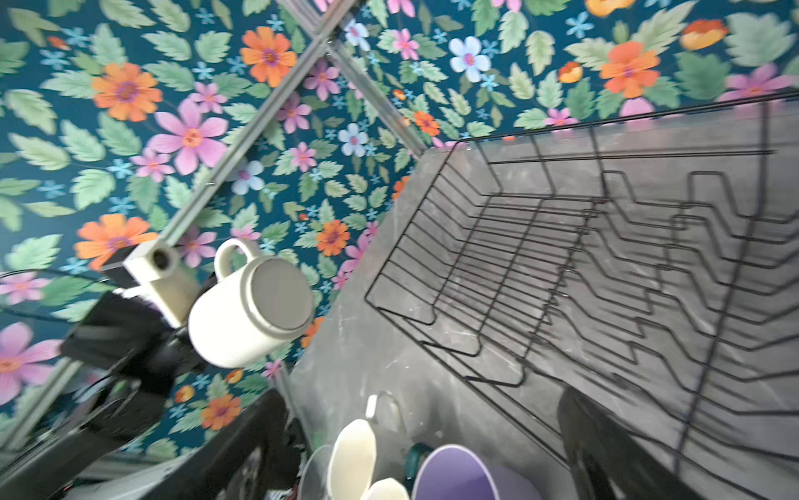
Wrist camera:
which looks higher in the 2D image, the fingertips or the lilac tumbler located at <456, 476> the fingertips
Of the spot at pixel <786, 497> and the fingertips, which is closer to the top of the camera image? the fingertips
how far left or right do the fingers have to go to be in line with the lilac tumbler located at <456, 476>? right by 42 mm
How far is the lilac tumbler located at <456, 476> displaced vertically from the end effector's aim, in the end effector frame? down by 228 mm
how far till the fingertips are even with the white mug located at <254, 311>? ~129 mm
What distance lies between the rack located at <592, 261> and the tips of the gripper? ~372 mm
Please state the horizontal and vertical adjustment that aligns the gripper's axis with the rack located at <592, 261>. right by 239 mm, down by 101 mm
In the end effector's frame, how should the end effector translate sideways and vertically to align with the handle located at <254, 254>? left by 159 mm, down by 44 mm
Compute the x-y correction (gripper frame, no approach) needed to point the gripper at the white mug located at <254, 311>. left by 140 mm, down by 70 mm
